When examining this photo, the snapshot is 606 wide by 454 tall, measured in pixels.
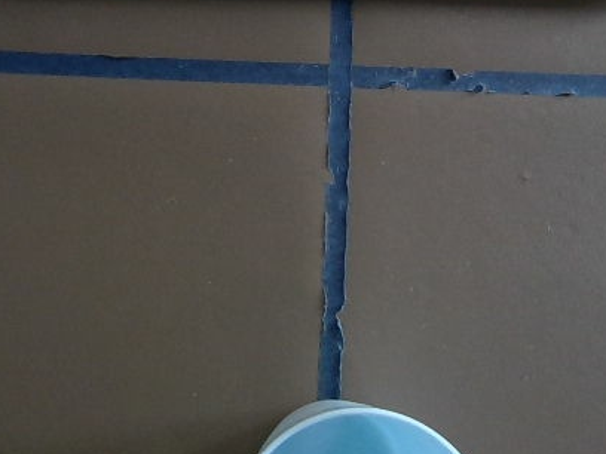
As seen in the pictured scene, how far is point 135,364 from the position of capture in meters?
0.28

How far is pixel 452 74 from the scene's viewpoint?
298 mm

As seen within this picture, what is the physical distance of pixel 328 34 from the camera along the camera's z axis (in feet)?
0.97

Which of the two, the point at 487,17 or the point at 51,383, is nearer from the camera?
the point at 51,383

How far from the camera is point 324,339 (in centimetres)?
28.4

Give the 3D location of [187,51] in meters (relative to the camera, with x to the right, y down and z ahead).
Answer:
(-0.050, -0.076, 0.293)

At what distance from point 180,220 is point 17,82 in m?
0.09

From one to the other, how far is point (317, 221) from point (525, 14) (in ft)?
0.42

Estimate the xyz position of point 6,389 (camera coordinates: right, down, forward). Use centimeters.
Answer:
(-12.1, 6.6, 27.5)

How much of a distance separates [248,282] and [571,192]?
5.57 inches

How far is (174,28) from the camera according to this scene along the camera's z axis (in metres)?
0.29

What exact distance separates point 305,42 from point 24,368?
180 mm

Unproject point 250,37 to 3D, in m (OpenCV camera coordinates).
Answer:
(-0.023, -0.082, 0.295)

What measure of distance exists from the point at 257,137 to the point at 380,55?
0.06 meters

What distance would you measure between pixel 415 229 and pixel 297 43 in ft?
0.31

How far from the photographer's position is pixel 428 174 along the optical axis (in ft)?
0.96

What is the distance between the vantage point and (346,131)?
293 millimetres

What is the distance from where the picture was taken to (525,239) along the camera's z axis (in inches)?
11.54

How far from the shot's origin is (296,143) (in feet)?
0.96
